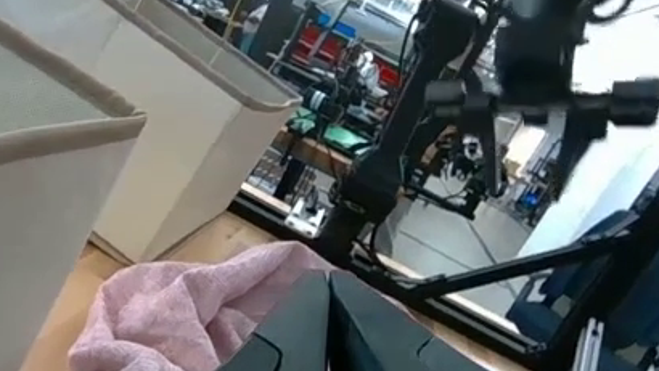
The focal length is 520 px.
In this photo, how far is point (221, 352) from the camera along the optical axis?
1.079 ft

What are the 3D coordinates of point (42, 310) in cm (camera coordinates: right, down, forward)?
(-13.7, 6.0, 23.4)

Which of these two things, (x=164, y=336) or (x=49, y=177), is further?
(x=164, y=336)

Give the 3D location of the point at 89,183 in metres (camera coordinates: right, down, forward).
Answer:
(-0.097, -0.001, 0.201)

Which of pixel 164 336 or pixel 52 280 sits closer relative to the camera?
pixel 52 280

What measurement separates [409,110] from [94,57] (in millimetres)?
424

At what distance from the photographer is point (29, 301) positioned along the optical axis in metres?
0.214

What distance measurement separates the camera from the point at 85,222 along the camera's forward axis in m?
0.222

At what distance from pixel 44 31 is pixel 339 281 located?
0.487 metres

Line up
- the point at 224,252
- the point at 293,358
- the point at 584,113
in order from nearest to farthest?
1. the point at 293,358
2. the point at 584,113
3. the point at 224,252

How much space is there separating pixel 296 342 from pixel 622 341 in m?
2.602

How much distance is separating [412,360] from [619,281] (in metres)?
0.791

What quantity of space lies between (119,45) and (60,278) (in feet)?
0.966

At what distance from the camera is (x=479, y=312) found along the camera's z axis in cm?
85.0

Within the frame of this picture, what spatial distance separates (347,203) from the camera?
30.12 inches

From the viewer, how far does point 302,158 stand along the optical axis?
1853 millimetres

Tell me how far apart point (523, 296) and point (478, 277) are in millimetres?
2110

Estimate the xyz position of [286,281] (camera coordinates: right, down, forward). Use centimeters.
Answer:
(-3.5, 7.7, 41.3)

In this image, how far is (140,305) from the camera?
35.4cm

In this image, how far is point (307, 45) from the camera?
3804 mm

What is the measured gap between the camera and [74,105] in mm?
227

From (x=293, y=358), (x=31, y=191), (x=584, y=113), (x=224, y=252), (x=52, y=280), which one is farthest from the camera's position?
(x=224, y=252)

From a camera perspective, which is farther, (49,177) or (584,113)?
(584,113)
